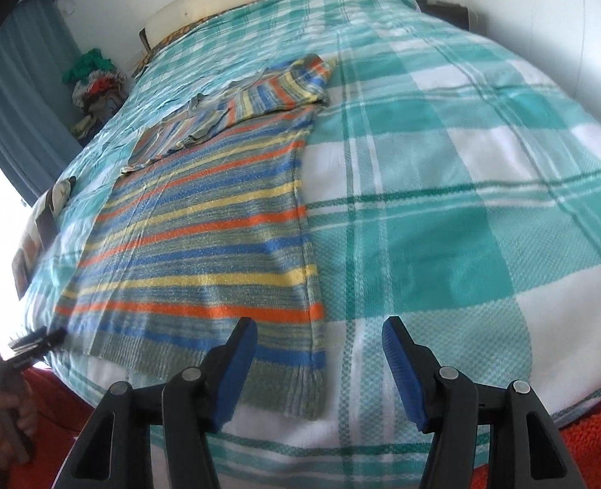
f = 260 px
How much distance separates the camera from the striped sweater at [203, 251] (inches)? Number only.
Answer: 8.0
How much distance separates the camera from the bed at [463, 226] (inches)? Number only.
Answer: 5.7
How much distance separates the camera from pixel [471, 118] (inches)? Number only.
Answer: 7.8
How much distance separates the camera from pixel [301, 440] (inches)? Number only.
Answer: 4.3
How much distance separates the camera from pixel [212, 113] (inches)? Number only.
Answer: 15.2
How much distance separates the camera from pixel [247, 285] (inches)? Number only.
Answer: 6.8
